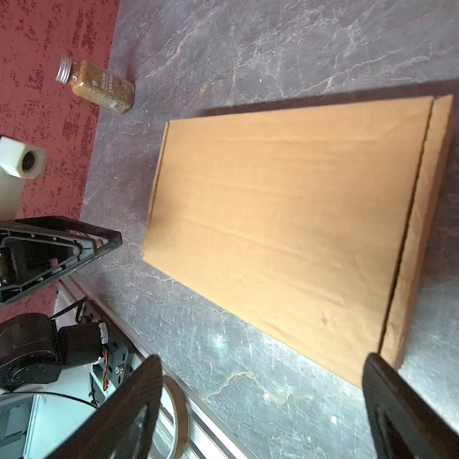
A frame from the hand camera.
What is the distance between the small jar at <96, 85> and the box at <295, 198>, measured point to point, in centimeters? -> 45.2 cm.
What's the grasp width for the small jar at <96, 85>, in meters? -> 0.057 m.
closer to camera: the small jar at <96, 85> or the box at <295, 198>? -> The box.
